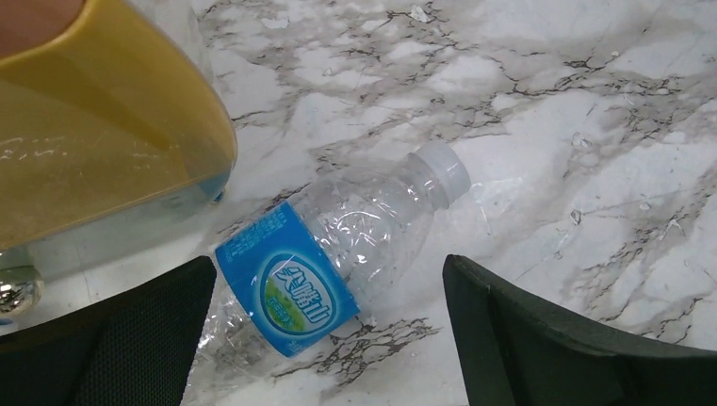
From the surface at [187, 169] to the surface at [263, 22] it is 0.15 metres.
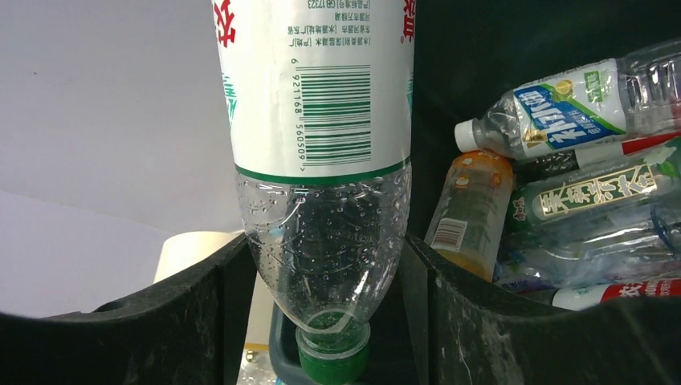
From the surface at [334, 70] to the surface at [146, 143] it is 0.51 metres.
